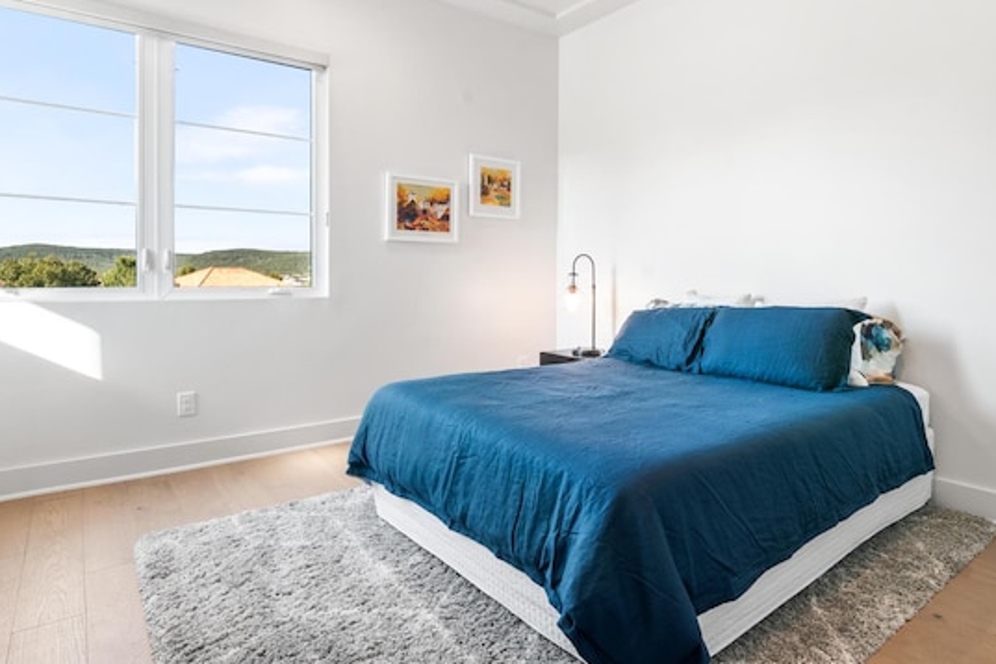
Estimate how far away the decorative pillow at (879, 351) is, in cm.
264.8
